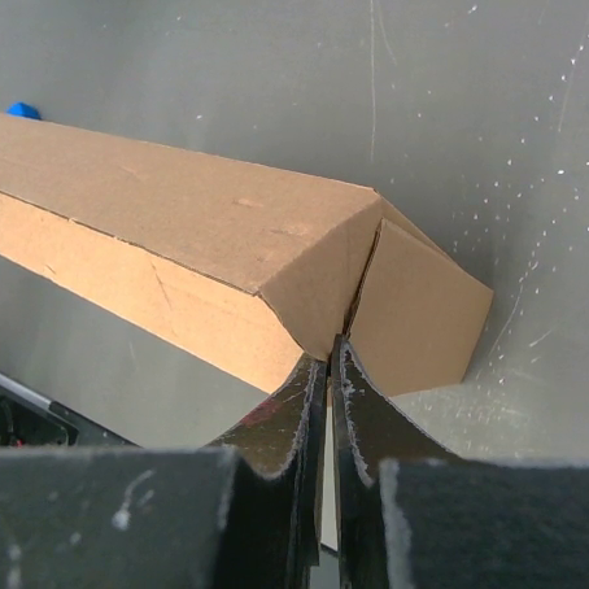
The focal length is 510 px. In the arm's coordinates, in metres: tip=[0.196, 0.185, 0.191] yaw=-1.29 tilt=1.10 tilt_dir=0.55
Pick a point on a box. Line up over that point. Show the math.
Box: at (162, 227)
Spot straight below the gripper: (403, 355)
Error right in the picture ≈ -0.050 m
Error up in the picture ≈ 0.037 m
Picture right, in the arm's axes = (cos(yaw), sin(yaw)) = (cos(-1.29), sin(-1.29)) = (0.277, -0.961)
Picture up, in the arm's axes = (-sin(yaw), cos(yaw)) = (0.961, 0.277)
Move = error right · picture right + error up · picture up = -0.050 · (0.277, -0.961) + 0.037 · (0.961, 0.277) = (0.022, 0.058) m
Target = tip + move = (0.196, 0.185) + (0.022, 0.058) = (0.218, 0.243) m
Distance to move = √(0.022² + 0.058²) = 0.062 m
Lined up before the move (within 0.02 m)? 0.062 ≥ 0.02, so no
